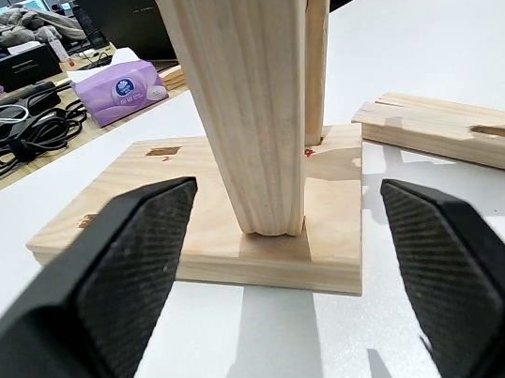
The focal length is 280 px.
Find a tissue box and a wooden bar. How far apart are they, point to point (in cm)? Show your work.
Tissue box: pixel (120, 90), depth ≈ 44.6 cm
Wooden bar: pixel (231, 1), depth ≈ 6.7 cm
Difference in the image plane ≈ 26.8 cm
Depth difference = 44.6 - 6.7 = 37.9 cm
Straight-line distance = sqrt(difference in the image plane^2 + depth difference^2) = sqrt(26.8^2 + 37.9^2) = 46.4 cm
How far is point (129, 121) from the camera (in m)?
0.423
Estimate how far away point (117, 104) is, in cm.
44.7
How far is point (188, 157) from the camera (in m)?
0.229
